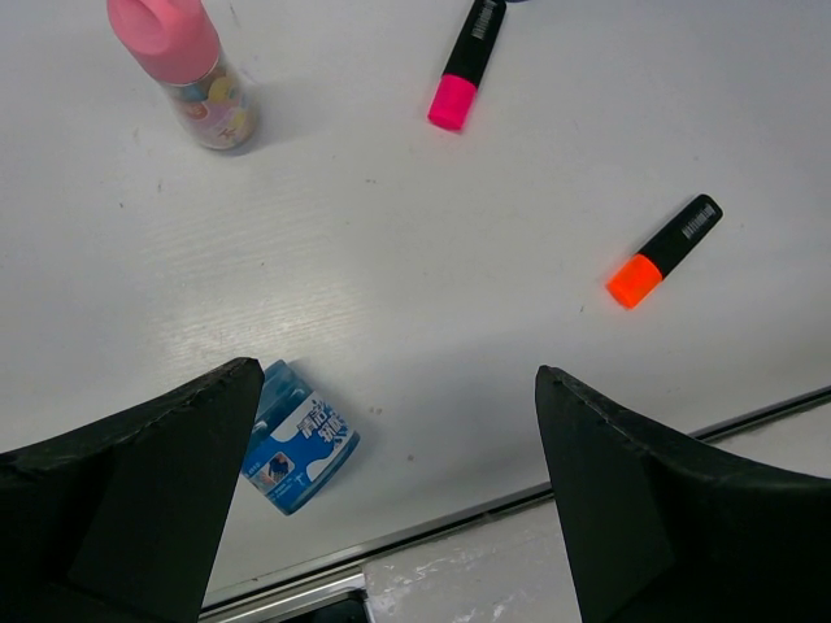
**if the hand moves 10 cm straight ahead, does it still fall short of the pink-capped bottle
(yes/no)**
yes

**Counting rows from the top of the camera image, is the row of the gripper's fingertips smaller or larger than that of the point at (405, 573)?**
smaller

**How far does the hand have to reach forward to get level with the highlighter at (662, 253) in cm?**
18.4 cm

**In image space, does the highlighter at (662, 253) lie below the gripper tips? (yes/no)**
no

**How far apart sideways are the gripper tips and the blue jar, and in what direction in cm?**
5.7 cm left

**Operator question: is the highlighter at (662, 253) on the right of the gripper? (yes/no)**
yes

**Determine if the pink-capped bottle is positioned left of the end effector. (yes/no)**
yes

